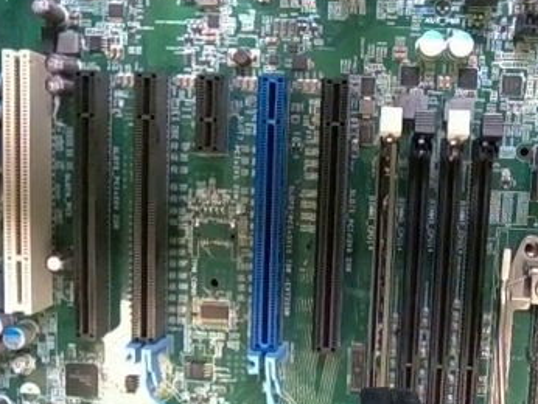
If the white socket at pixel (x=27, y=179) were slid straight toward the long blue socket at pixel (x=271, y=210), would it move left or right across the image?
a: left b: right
b: right
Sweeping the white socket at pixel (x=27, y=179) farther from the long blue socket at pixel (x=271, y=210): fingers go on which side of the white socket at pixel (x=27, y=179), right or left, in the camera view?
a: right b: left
a: right
